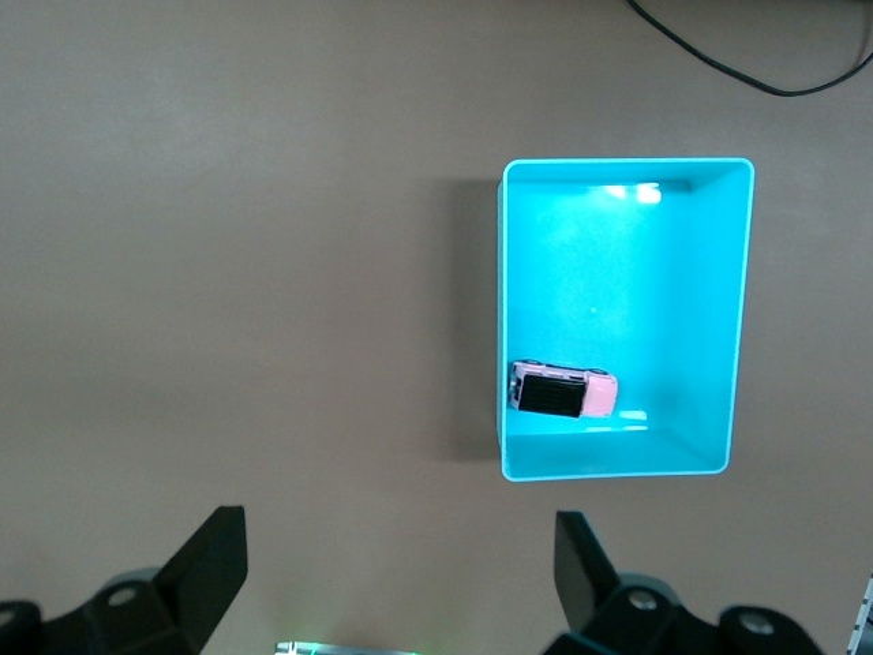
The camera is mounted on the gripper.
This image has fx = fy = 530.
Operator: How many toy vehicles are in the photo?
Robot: There is one toy vehicle.
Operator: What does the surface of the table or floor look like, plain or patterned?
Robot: Plain, with no pattern
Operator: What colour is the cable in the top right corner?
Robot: The cable is black.
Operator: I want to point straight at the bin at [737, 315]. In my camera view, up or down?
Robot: up
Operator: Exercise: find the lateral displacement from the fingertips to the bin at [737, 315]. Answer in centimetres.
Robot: right 29.3
